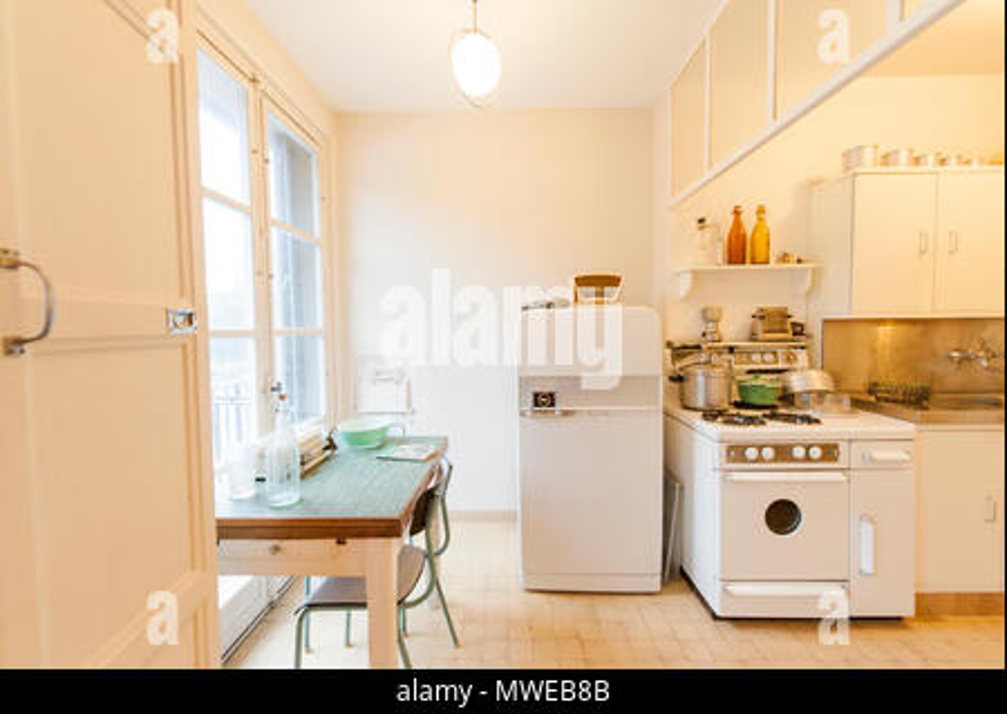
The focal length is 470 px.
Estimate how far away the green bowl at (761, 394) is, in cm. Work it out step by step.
Endpoints: (737, 393), (780, 393)
Real size ≈ 22.9 cm
Size in the image = 780 − 737 = 43 px
Distance from the camera = focal length × real size ÷ size in the image = 470 × 22.9 ÷ 43 = 250.3 cm
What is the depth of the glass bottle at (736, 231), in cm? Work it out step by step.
Endpoints: (738, 205), (735, 265)
Real size ≈ 33.6 cm
Size in the image = √((738 − 735)² + (265 − 205)²) = 60 px
Distance from the camera = focal length × real size ÷ size in the image = 470 × 33.6 ÷ 60 = 263.2 cm
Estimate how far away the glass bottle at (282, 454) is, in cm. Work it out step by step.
Endpoints: (281, 385), (281, 507)
Real size ≈ 40.8 cm
Size in the image = 507 − 385 = 122 px
Distance from the camera = focal length × real size ÷ size in the image = 470 × 40.8 ÷ 122 = 157.2 cm
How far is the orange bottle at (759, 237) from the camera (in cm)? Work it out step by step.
Endpoints: (759, 204), (759, 264)
Real size ≈ 33.0 cm
Size in the image = 264 − 204 = 60 px
Distance from the camera = focal length × real size ÷ size in the image = 470 × 33.0 ÷ 60 = 258.5 cm
